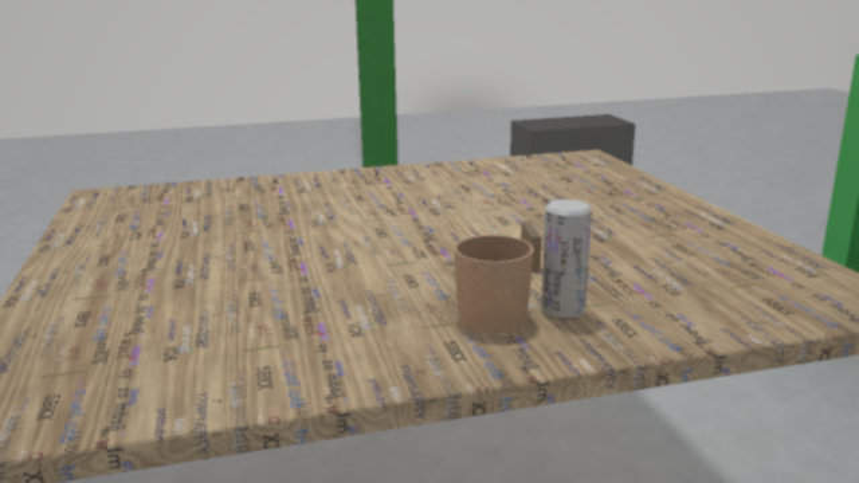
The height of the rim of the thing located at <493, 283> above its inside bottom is 8.4cm.
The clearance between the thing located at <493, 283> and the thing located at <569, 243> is 1.6cm.
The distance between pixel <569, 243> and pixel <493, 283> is 10.0cm.
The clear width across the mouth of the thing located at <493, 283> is 8.5cm.
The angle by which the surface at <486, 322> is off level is 86°.
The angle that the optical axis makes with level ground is 20°.
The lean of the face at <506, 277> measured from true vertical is 2°.
